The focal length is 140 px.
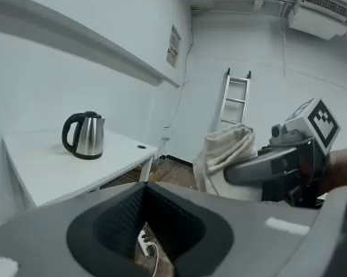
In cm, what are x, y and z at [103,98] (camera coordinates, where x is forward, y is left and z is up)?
(103.1, 59.6, 33.5)

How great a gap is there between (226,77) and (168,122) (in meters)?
1.30

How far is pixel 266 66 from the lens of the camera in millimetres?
1974

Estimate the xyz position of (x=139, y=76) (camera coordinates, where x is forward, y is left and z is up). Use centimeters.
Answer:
(140.8, 37.2, 70.9)

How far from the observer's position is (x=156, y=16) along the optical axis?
107.3 cm

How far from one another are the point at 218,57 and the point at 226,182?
8.520ft

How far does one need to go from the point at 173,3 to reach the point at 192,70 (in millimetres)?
1201

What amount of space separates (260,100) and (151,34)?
2002mm

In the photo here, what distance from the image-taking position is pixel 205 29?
210.1 cm

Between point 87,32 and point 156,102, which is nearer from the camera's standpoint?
point 87,32

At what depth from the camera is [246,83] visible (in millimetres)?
2059

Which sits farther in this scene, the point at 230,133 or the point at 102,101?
the point at 102,101

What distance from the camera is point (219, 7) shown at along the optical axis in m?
1.83

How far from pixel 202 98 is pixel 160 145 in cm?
115.3

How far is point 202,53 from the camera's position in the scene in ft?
7.32

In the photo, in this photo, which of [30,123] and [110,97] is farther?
[110,97]

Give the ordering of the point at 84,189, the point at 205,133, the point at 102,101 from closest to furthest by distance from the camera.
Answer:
the point at 84,189
the point at 102,101
the point at 205,133

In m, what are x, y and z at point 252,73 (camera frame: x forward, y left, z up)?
(2.072, -1.388, 1.050)

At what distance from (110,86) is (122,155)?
701 millimetres

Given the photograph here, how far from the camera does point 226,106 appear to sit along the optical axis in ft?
7.52

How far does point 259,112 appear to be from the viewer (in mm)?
2156

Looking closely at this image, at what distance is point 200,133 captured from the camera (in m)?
2.53

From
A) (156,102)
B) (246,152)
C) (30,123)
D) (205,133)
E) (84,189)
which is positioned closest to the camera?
(246,152)
